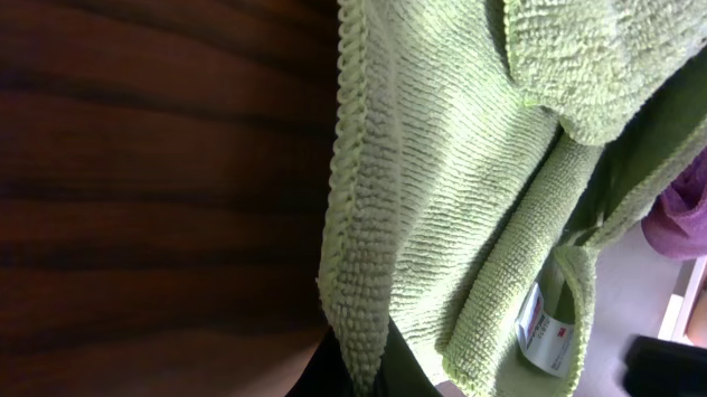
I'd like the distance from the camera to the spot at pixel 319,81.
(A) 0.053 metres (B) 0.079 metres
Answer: (B) 0.079 metres
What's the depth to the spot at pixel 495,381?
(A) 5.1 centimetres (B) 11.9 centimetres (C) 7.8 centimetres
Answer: (B) 11.9 centimetres
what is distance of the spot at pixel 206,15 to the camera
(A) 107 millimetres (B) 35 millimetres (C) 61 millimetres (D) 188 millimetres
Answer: (C) 61 millimetres
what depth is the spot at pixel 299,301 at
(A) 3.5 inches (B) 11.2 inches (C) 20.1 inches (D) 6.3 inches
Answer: (A) 3.5 inches
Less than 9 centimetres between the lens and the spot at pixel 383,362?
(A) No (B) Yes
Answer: (B) Yes
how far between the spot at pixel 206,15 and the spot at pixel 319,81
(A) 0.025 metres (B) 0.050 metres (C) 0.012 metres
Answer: (A) 0.025 metres
